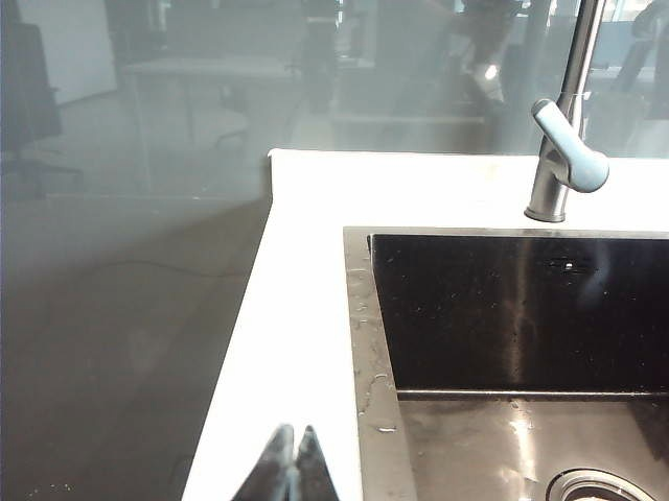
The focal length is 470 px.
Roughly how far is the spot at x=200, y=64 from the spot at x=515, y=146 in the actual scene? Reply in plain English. Measured point to point, the spot at x=200, y=64 and the spot at x=515, y=146 are 39.9 cm apart.
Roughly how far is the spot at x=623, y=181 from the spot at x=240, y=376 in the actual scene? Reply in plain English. Measured point to point, the spot at x=623, y=181 and the spot at x=240, y=376 are 57.1 cm apart.
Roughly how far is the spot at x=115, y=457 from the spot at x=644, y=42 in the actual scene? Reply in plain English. Measured point to point, the spot at x=115, y=457 and the spot at x=644, y=42 are 96.6 cm apart.
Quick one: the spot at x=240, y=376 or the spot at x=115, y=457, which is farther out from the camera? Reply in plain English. Of the spot at x=115, y=457 and the spot at x=240, y=376, the one farther from the camera is the spot at x=115, y=457.
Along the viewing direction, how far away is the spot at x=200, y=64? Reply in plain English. Seen from the camera, the spot at x=200, y=64 lies at a depth of 54.4 cm.
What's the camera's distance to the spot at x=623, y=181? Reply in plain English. The spot at x=623, y=181 lies at roughly 62.2 cm from the camera.
